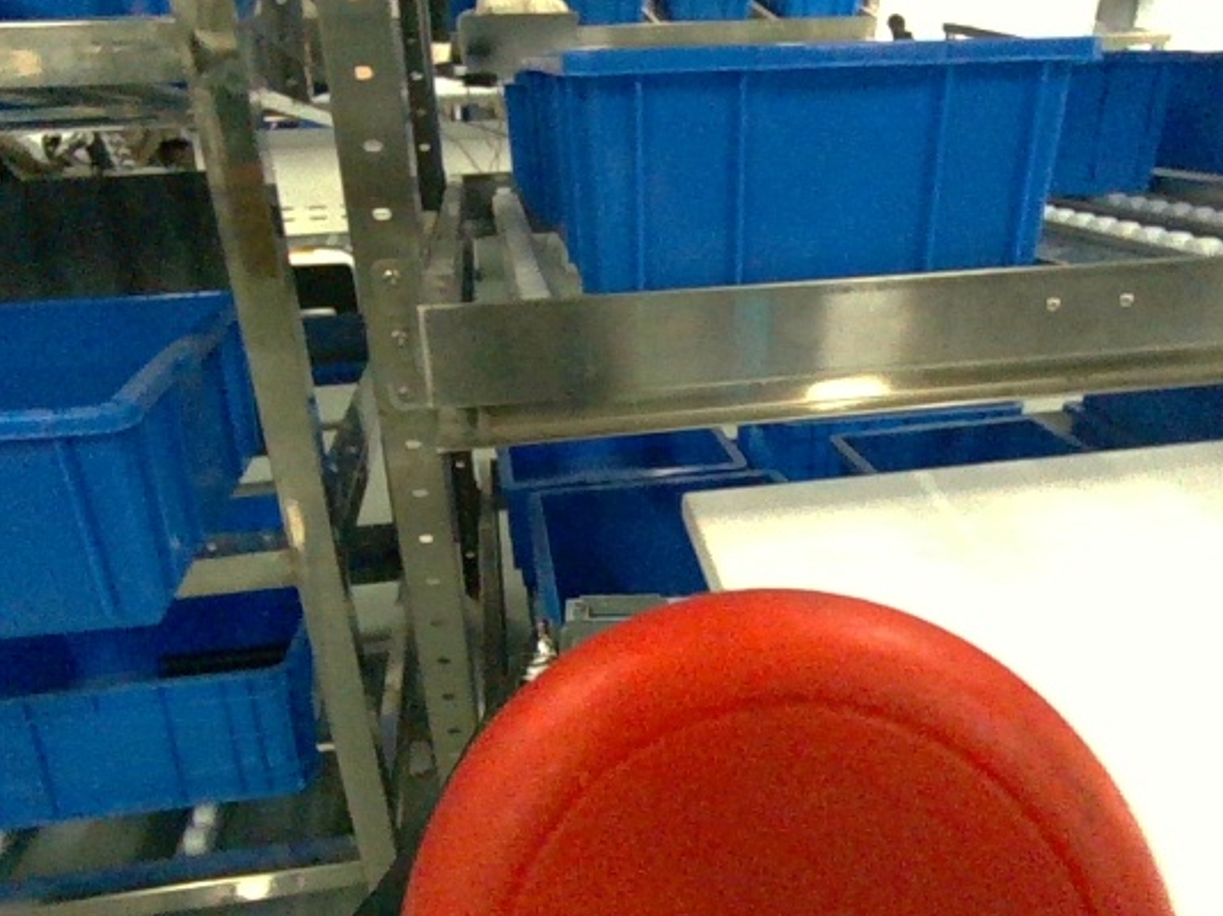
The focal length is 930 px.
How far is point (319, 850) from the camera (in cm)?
102.2
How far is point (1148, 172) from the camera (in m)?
1.117
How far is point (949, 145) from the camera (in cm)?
59.4
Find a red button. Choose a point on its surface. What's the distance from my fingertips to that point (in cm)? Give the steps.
Where the fingertips would meet: pixel (697, 650), depth ~ 10.0 cm
Red button: pixel (782, 793), depth ~ 7.0 cm
Forward = object depth - fingertip depth = 7.0 - 10.0 = -3.0 cm
Right of the fingertips ~ 0.4 cm
Down from the fingertips ~ 0.4 cm
Distance = sqrt(forward**2 + right**2 + down**2) = sqrt((-3.0)**2 + 0.4**2 + 0.4**2) = 3.1 cm
